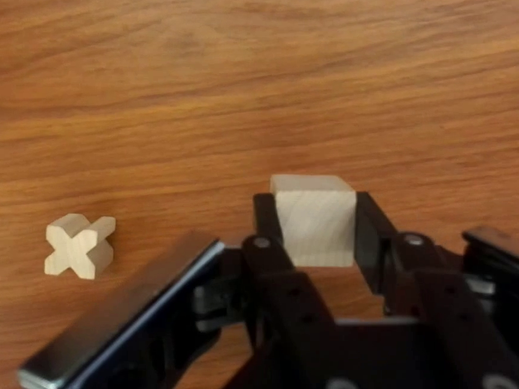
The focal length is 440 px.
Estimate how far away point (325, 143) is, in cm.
20.9
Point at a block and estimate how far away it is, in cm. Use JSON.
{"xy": [316, 199], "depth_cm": 16.2}
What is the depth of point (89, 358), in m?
0.083
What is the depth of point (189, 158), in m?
0.216
